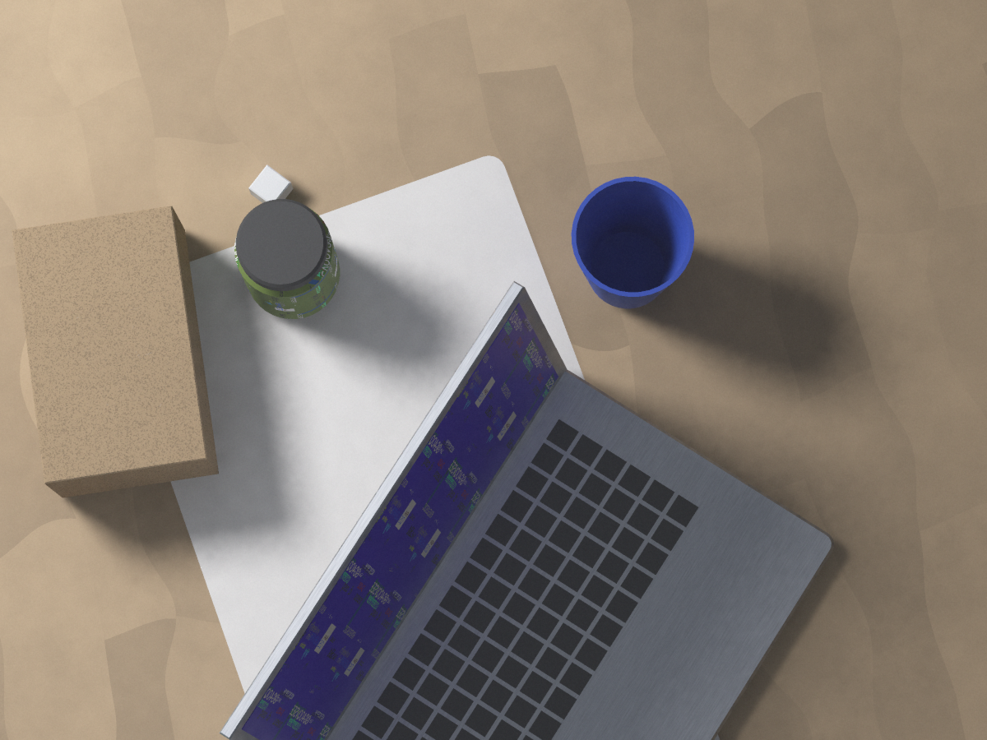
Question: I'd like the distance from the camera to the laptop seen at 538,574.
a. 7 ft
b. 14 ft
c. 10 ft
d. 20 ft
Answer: a. 7 ft

